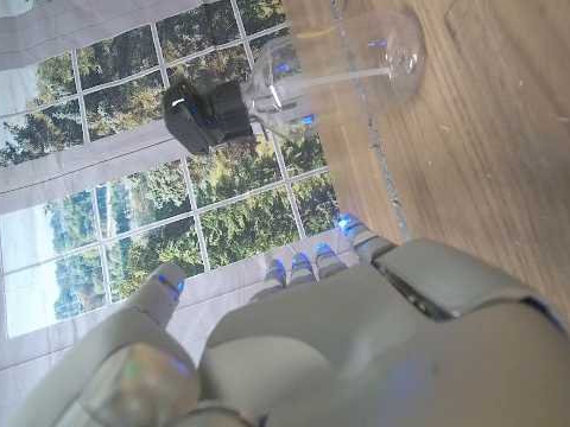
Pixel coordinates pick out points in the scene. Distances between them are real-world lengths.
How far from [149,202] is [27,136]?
0.324 metres

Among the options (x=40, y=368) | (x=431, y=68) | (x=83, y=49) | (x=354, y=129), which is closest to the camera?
(x=431, y=68)

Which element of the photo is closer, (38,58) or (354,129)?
(354,129)

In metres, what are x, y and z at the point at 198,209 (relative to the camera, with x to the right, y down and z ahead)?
(-0.178, -0.008, 0.551)

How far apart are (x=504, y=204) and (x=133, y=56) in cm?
75.9

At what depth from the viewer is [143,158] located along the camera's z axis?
578 millimetres

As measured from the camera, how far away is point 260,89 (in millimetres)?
185

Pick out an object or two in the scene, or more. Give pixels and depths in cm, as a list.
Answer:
- bottle (340, 64): 18.3 cm

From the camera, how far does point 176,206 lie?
55.3cm

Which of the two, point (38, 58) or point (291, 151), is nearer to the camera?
point (291, 151)

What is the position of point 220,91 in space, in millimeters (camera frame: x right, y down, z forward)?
(-46, -79, 190)

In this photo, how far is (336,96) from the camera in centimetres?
18.9

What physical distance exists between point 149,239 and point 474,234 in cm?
54.5

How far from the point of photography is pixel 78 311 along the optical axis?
0.513 m

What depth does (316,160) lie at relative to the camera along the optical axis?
564 mm

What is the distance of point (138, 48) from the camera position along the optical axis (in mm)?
636

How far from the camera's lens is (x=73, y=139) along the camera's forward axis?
0.596 m

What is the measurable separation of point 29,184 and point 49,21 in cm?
39.0
